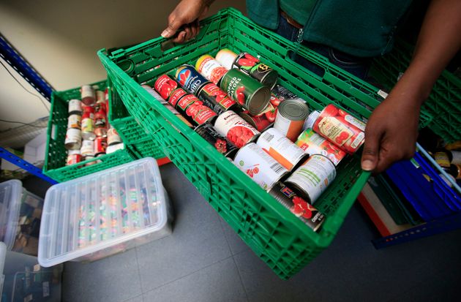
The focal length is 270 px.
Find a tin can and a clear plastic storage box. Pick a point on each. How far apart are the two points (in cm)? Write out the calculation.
Tin can: pixel (340, 129), depth: about 56.5 cm
Clear plastic storage box: pixel (104, 213), depth: about 80.0 cm
Offset across the image: about 63.7 cm
Depth offset = 80.0 - 56.5 = 23.5 cm
Total distance = sqrt(offset across the image^2 + depth offset^2) = sqrt(63.7^2 + 23.5^2) = 67.9 cm
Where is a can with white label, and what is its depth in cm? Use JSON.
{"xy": [259, 166], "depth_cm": 51.1}
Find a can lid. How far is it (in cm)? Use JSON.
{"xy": [293, 110], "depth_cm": 60.9}
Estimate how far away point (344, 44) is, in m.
0.597
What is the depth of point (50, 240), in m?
0.738
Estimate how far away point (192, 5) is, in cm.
63.4
